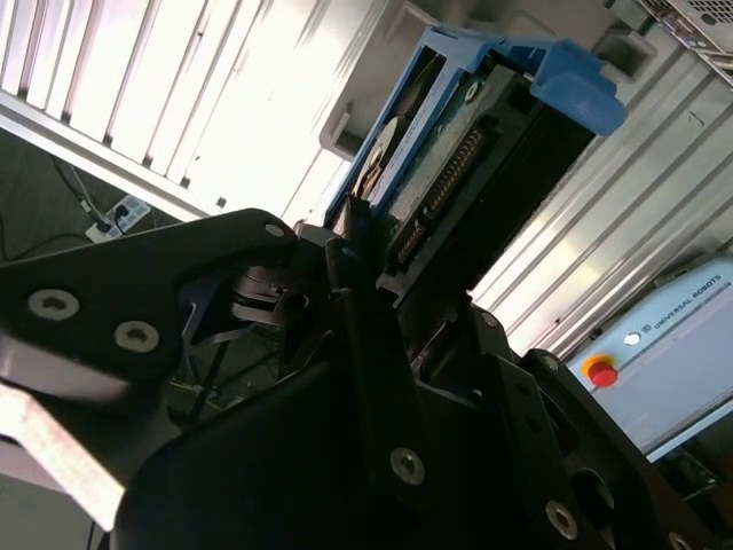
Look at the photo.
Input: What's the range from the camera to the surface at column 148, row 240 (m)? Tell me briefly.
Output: The camera sees the surface at column 148, row 240 at a depth of 0.089 metres.
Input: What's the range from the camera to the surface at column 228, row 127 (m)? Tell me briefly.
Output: The camera sees the surface at column 228, row 127 at a depth of 0.430 metres.
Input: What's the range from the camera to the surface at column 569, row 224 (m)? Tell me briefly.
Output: The camera sees the surface at column 569, row 224 at a depth of 0.475 metres.
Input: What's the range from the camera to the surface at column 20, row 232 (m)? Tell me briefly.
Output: The camera sees the surface at column 20, row 232 at a depth of 1.411 metres.
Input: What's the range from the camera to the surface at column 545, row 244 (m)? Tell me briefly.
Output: The camera sees the surface at column 545, row 244 at a depth of 0.487 metres.
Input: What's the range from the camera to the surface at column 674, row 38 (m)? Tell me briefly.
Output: The camera sees the surface at column 674, row 38 at a depth of 0.383 metres.
